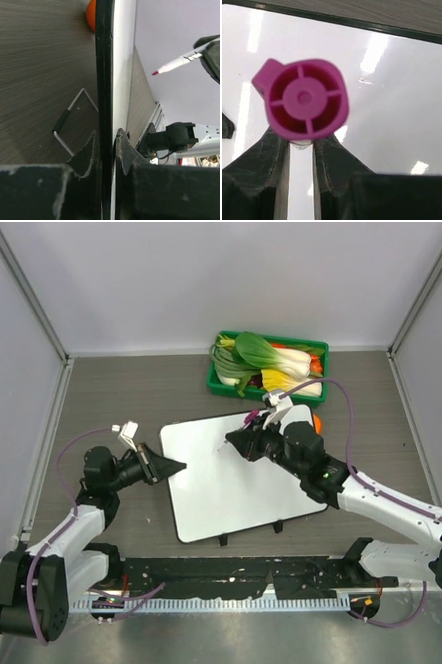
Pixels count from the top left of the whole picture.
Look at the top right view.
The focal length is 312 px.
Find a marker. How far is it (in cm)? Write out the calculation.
Pixel: (304, 99)
Edge pixels: (266, 111), (343, 79)
Size in the image = √((343 - 266)² + (111 - 79)²) = 83 px
Physical size ≈ 1.8 cm
Distance = focal length · physical size / size in the image = 312 · 1.8 / 83 = 6.8 cm
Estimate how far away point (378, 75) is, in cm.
21.9
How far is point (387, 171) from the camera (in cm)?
21.7
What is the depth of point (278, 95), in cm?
7.0
